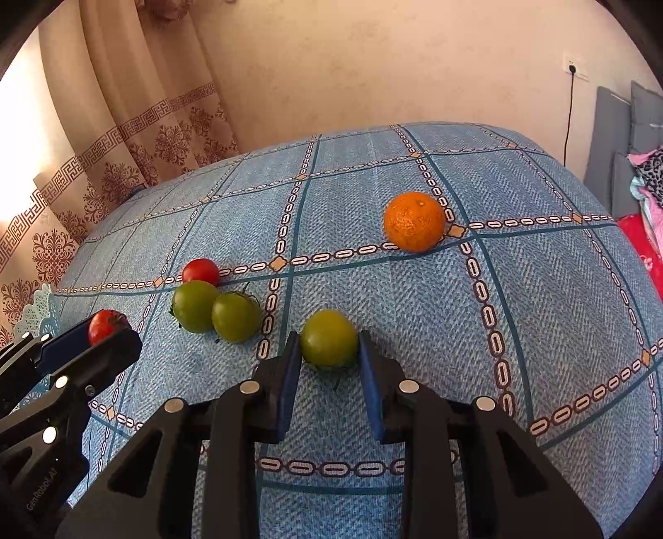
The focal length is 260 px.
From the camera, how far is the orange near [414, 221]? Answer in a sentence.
I'd estimate 5.4 inches.
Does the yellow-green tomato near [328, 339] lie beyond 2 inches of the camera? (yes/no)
Yes.
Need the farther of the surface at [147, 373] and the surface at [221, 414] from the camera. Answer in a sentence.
The more distant is the surface at [147, 373].
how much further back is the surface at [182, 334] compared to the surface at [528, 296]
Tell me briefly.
1.8 inches, approximately.
